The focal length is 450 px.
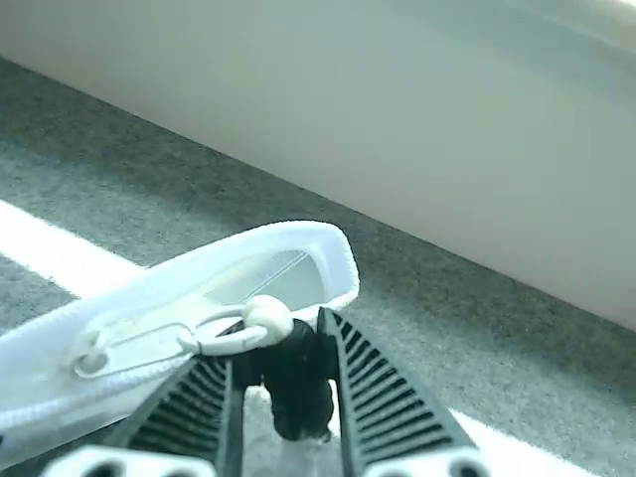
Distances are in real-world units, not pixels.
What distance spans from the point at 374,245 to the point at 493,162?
0.139 m

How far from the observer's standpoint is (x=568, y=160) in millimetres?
385

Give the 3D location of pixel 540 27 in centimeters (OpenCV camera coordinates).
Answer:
(15.3, -15.3, 32.5)

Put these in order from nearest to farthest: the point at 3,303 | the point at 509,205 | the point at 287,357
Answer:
1. the point at 287,357
2. the point at 3,303
3. the point at 509,205

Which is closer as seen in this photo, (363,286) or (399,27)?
(399,27)

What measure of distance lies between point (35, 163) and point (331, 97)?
294 millimetres

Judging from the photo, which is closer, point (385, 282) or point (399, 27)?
point (399, 27)

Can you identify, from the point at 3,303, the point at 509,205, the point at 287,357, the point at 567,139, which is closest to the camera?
the point at 287,357

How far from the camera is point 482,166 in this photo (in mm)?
409

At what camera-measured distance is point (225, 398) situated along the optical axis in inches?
3.73

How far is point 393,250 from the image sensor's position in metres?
0.462

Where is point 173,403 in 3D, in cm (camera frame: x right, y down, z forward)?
(-3.1, 3.3, 8.9)

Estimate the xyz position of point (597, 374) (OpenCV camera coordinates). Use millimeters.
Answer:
(242, 121, 405)

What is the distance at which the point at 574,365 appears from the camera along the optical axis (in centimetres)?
40.7

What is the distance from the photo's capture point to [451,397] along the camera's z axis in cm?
35.1

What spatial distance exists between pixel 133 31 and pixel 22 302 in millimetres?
261

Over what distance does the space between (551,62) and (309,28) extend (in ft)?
0.629

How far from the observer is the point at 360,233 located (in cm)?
47.0

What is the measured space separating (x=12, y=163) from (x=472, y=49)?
42.8cm

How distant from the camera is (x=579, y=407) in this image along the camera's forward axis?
37.2cm

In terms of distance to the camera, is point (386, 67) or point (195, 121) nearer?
point (386, 67)

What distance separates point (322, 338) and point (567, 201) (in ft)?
1.207

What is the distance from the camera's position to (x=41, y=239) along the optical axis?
37.1cm
